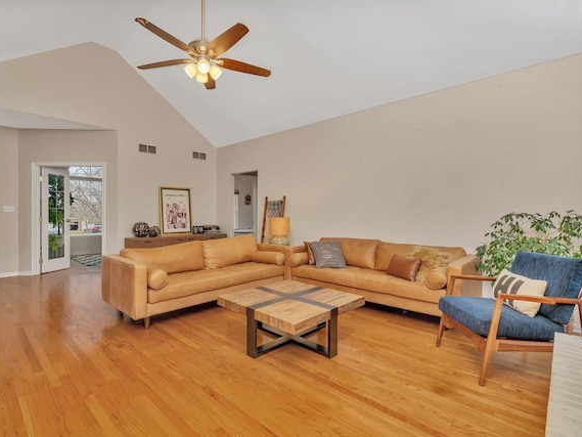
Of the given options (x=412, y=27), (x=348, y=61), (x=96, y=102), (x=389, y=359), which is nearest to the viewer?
(x=389, y=359)

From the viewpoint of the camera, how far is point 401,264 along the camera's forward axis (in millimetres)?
3574

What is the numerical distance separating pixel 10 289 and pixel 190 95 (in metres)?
4.29

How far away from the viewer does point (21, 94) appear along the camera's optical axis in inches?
168

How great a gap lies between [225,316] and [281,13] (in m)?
3.54

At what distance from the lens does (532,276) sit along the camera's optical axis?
2.45 metres

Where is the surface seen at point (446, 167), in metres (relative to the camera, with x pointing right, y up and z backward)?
(1.94, 0.64, -3.87)

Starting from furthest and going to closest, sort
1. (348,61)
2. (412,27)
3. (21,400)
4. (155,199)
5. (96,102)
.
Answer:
(155,199), (96,102), (348,61), (412,27), (21,400)

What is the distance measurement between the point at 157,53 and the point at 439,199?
4937mm

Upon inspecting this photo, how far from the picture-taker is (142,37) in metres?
4.75

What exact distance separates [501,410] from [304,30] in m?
3.99

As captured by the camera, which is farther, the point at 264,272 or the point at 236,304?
the point at 264,272

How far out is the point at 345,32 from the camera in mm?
3469

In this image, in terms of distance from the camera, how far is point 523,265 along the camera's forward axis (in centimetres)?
258

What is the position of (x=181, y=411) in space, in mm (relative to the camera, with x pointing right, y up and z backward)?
(-643, -1132, -1768)

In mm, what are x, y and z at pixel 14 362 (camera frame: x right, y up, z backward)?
(-2113, -1102, -2273)

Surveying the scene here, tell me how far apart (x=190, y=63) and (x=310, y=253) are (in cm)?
276

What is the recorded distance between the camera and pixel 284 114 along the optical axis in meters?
5.25

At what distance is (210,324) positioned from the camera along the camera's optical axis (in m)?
3.14

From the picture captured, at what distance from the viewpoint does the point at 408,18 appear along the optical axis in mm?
3111

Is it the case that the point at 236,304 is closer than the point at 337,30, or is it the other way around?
the point at 236,304

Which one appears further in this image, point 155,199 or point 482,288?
point 155,199

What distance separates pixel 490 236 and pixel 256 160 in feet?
13.9
